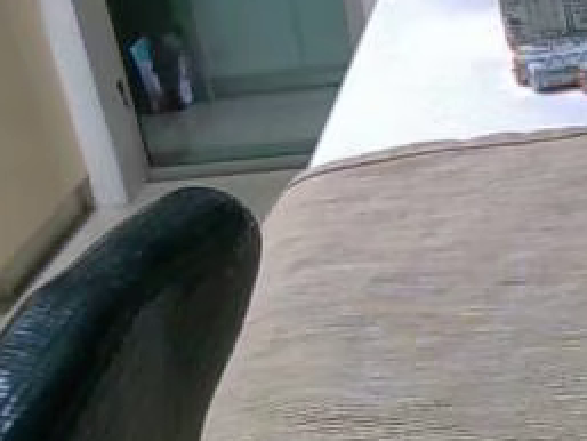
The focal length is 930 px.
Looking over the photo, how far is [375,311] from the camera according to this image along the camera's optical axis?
26.4cm

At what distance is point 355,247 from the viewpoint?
12.00 inches

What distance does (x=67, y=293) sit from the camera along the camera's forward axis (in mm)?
78

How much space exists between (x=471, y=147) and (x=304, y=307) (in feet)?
0.405

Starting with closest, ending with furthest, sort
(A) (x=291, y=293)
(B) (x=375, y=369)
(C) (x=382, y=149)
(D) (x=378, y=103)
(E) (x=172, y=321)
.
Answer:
(E) (x=172, y=321) < (B) (x=375, y=369) < (A) (x=291, y=293) < (C) (x=382, y=149) < (D) (x=378, y=103)

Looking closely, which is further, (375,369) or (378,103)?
(378,103)

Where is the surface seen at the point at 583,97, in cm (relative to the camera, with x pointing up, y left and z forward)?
(5.6, -13.2, 40.3)

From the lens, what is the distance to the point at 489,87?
0.435m

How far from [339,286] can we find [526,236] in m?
0.062

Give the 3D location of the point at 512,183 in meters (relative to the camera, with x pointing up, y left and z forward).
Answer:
(0.013, -0.079, 0.326)

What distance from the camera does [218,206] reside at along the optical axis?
0.098 meters

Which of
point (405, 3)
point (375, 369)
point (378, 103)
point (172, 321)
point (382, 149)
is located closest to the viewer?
point (172, 321)

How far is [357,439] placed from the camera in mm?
213

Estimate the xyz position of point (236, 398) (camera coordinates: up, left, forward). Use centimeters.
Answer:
(-4.5, 1.3, 23.9)

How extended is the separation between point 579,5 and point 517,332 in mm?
267

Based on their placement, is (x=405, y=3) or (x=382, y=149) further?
(x=405, y=3)

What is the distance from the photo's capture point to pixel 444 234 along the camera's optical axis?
0.301 meters

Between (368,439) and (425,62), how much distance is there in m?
0.307

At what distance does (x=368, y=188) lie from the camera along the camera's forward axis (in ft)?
1.135

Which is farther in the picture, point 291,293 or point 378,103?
point 378,103

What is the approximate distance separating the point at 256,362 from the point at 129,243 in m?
0.169

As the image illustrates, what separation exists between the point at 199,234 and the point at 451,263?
19.8 centimetres

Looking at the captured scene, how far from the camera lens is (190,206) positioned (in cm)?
9.6
